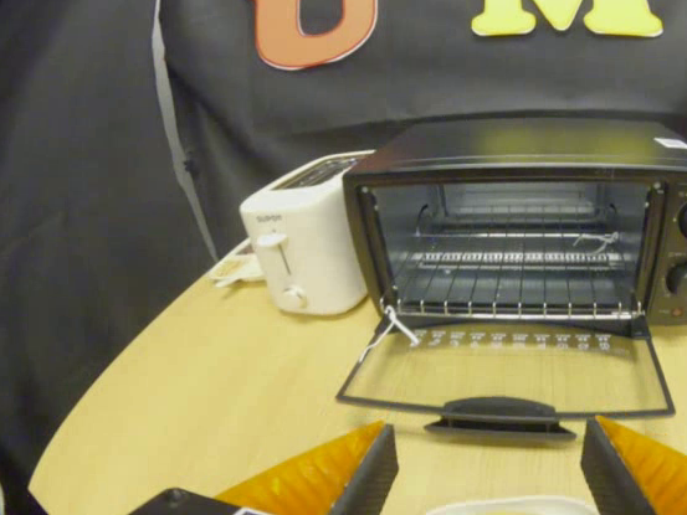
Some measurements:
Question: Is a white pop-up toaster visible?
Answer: yes

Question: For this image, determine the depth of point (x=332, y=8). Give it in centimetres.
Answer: around 63.7 centimeters

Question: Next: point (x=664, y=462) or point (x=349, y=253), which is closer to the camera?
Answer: point (x=664, y=462)

